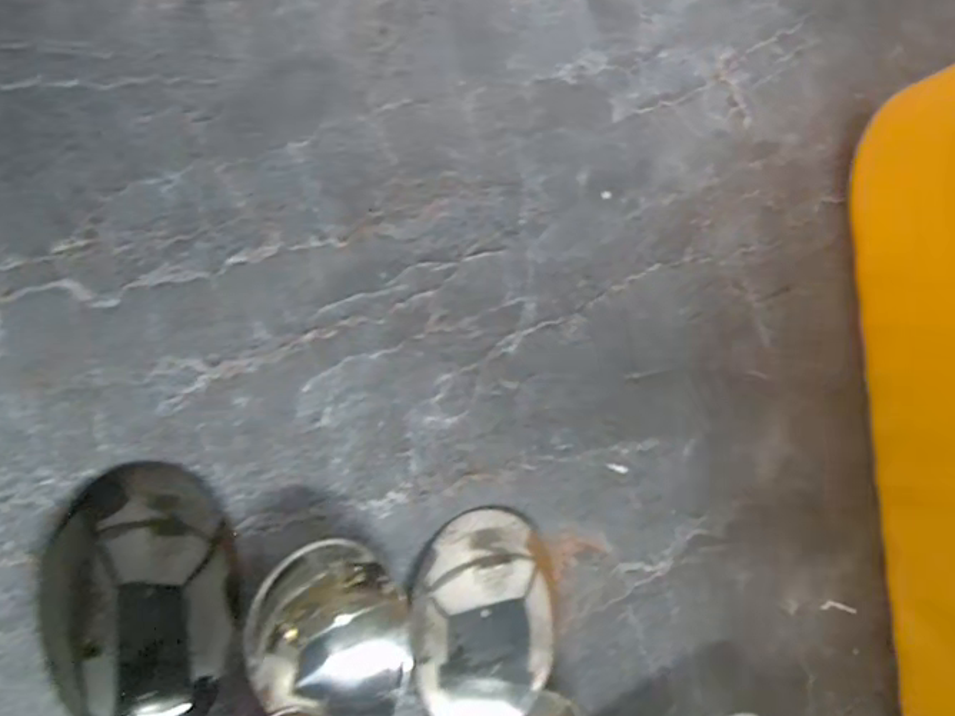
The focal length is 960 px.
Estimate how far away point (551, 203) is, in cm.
26.4
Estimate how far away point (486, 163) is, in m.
0.257
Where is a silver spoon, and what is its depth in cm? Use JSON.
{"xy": [325, 628], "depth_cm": 21.3}
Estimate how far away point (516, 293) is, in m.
0.257
